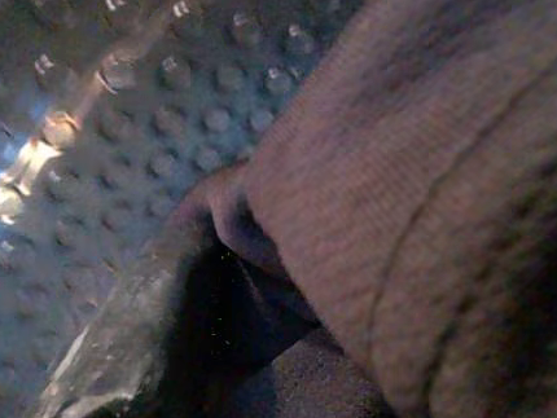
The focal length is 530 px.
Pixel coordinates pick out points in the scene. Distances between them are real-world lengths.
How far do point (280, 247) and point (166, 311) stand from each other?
0.017m

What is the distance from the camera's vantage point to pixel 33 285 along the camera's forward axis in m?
0.276

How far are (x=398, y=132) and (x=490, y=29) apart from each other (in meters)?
0.013

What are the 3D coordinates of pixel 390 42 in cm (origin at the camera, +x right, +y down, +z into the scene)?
(1.2, -1.7, 5.4)

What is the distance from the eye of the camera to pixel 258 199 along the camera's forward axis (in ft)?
0.206

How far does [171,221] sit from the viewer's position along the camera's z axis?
8.0 centimetres

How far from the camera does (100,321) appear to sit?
63mm

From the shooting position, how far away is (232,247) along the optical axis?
7.4 cm

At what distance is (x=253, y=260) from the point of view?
7.3cm

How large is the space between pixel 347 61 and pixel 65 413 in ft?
0.158

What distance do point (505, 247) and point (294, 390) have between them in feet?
0.112

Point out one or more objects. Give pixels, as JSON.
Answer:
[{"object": "dimpled drum wall", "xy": [42, 97]}, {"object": "dark cloth", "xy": [469, 163]}]

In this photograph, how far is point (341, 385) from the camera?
68 millimetres

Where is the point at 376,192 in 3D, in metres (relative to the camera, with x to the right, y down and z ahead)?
(0.010, -0.002, 0.054)

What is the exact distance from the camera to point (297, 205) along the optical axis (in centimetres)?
5.9
